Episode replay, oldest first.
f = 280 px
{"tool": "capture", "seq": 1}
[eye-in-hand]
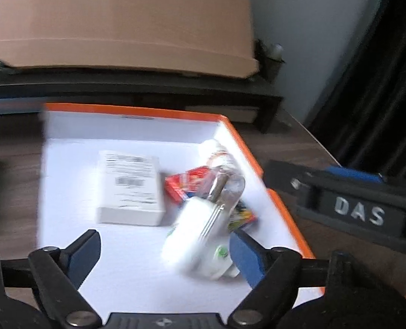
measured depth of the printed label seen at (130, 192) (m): 0.249
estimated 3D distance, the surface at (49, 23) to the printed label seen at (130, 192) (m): 0.229
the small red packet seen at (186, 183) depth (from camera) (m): 0.293
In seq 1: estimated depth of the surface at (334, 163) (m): 0.510
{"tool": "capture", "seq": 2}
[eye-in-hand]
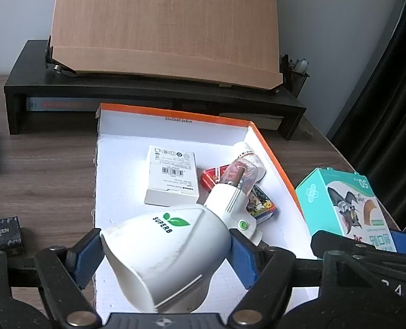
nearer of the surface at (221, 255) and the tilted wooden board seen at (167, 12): surface at (221, 255)
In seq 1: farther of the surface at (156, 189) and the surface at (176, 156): surface at (176, 156)
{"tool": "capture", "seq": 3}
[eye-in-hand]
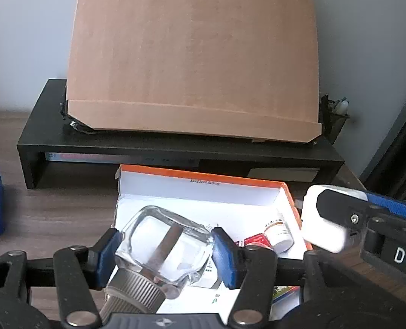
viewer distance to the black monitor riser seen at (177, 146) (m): 0.352
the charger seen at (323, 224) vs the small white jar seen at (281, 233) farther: small white jar
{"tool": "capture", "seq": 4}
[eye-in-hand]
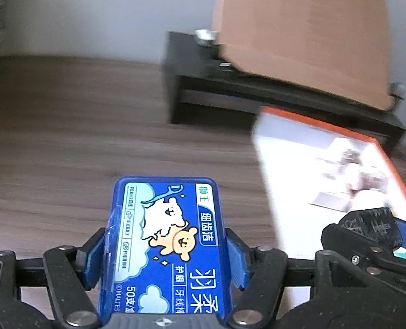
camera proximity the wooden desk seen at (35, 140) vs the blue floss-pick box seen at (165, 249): blue floss-pick box
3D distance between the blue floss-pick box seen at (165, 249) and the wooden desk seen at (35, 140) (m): 0.292
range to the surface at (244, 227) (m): 0.316
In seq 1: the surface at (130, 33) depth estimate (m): 0.328
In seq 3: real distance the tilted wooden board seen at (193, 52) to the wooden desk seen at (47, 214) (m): 0.288
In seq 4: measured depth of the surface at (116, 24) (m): 0.477
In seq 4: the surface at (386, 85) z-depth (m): 0.479
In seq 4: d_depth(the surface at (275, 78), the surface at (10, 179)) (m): 0.126
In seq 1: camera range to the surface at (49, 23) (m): 0.270
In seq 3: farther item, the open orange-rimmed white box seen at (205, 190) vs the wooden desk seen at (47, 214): open orange-rimmed white box
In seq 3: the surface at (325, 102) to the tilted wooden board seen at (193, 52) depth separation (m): 0.174
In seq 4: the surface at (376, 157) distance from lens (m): 0.427
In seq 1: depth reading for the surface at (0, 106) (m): 0.290
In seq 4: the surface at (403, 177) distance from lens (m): 0.490
